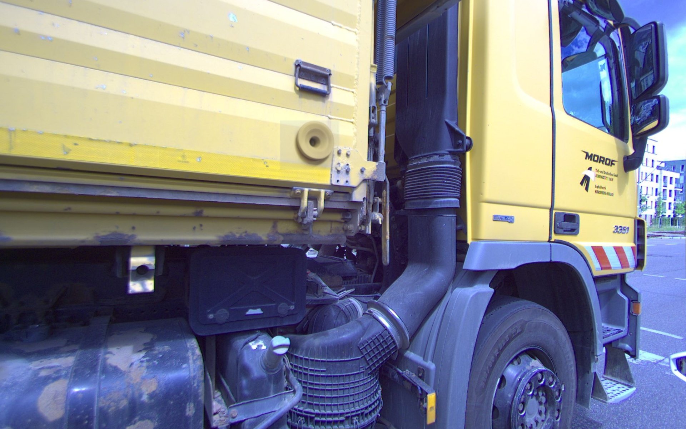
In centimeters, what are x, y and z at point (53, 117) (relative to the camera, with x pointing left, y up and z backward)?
(85, 28, -103)

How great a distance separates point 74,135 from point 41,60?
8.2 inches

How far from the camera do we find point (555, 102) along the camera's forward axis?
73.4 inches

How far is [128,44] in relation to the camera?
1130mm

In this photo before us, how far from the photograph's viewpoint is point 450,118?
166 cm

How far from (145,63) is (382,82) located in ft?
2.65

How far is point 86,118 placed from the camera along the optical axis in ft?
3.56

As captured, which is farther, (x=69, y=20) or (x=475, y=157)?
(x=475, y=157)

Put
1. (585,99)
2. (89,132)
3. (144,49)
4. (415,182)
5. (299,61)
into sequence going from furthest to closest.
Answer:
(585,99) → (415,182) → (144,49) → (89,132) → (299,61)

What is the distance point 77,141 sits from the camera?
3.51ft

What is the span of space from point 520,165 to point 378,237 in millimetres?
903

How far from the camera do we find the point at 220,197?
3.38 ft

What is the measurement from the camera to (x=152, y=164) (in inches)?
47.8

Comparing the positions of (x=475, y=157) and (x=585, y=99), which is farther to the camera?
(x=585, y=99)

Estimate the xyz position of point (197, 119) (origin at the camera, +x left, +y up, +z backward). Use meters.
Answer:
(0.55, 0.35, -1.31)

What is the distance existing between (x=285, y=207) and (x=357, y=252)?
1662 mm

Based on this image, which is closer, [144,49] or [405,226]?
[144,49]

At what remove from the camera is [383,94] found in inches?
50.7

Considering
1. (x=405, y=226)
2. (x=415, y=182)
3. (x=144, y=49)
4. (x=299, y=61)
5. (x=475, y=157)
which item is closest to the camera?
(x=299, y=61)

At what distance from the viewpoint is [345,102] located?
121 centimetres

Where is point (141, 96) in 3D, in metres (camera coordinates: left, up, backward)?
(0.69, 0.39, -1.18)

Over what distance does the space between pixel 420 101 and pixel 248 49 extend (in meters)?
0.95

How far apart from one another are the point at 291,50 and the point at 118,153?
644 millimetres
